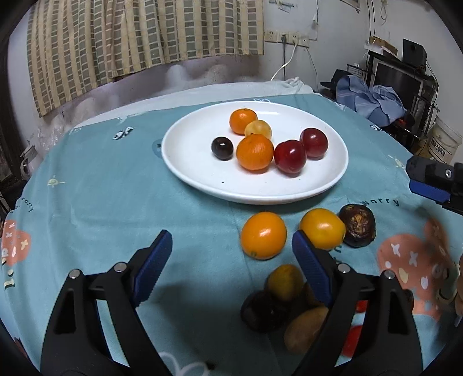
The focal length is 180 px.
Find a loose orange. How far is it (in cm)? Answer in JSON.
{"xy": [263, 235], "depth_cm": 12.6}
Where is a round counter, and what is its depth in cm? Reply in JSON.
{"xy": [116, 188], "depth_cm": 20.4}
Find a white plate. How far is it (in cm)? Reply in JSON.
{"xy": [200, 171], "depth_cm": 21.3}
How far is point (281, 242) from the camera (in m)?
0.128
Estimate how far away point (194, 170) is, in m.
0.210
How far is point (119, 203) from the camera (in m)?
0.185
